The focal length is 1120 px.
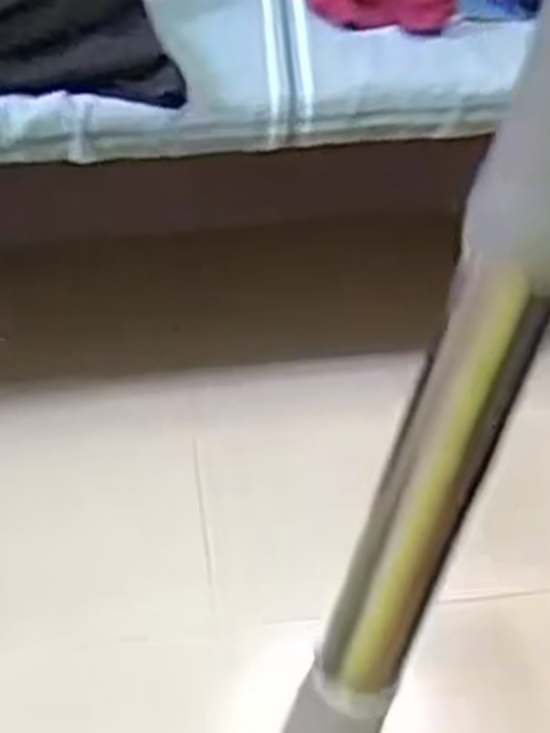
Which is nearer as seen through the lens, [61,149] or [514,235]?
[514,235]

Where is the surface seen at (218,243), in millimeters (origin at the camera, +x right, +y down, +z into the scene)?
(-54, -114, 1067)

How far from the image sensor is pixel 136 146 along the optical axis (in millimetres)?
883

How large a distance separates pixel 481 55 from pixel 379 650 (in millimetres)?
698

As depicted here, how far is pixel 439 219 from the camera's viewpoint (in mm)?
1060

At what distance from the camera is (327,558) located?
1.289 m

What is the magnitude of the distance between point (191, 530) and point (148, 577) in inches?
2.96

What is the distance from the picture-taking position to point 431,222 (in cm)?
106.4

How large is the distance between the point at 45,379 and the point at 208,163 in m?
0.403

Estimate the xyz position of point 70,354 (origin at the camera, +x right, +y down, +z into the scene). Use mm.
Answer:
(-224, -12, 1219)

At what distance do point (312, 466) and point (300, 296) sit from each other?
0.799 feet

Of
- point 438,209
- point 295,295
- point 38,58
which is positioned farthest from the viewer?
point 295,295

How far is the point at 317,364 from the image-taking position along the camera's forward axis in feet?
4.220

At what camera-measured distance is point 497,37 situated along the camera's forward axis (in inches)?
35.98

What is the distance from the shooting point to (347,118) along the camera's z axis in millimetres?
893

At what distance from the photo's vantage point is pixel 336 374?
129.2 centimetres

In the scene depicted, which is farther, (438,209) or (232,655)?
(232,655)

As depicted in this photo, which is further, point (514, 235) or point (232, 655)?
point (232, 655)

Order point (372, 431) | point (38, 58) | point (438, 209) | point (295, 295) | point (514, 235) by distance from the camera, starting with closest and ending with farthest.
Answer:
1. point (514, 235)
2. point (38, 58)
3. point (438, 209)
4. point (295, 295)
5. point (372, 431)

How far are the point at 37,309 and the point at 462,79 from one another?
0.491 meters

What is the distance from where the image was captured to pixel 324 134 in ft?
2.960

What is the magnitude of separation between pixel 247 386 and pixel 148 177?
38.3 centimetres

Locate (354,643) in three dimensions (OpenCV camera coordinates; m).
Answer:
(0.022, 0.076, 0.301)
